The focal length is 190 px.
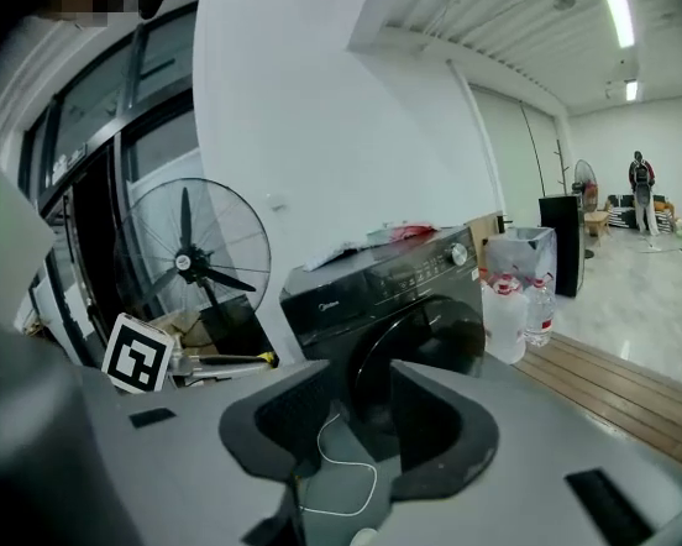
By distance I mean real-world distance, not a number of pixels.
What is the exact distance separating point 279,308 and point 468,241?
3.384 ft

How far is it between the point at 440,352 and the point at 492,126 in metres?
2.469

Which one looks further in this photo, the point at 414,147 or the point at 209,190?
the point at 414,147

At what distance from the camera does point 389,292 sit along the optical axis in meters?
0.432

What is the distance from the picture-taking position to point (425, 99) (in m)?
1.078

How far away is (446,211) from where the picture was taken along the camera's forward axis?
49.44 inches

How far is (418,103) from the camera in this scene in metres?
1.074

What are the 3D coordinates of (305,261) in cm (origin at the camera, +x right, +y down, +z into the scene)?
(-21.2, -7.0, 111.8)

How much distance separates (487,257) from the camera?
1342 millimetres

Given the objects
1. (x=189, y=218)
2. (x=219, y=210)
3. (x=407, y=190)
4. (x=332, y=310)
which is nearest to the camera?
(x=332, y=310)

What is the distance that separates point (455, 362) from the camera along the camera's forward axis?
1.628ft

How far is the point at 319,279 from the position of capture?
0.465 meters

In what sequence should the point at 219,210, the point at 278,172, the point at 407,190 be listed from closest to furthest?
the point at 219,210
the point at 278,172
the point at 407,190

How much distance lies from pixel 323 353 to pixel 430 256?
36.5 centimetres

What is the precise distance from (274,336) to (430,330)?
3.225 feet

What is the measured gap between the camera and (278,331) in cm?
113.7

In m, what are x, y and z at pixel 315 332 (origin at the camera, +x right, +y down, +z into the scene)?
(-0.060, 0.140, 0.427)

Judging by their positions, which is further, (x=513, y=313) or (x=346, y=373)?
(x=513, y=313)

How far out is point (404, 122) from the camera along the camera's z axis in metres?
1.084

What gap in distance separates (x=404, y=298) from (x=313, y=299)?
221 millimetres

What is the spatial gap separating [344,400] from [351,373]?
10.8 cm

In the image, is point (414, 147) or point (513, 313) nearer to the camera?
point (513, 313)

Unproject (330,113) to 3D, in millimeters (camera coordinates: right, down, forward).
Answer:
(-90, -1032, 988)
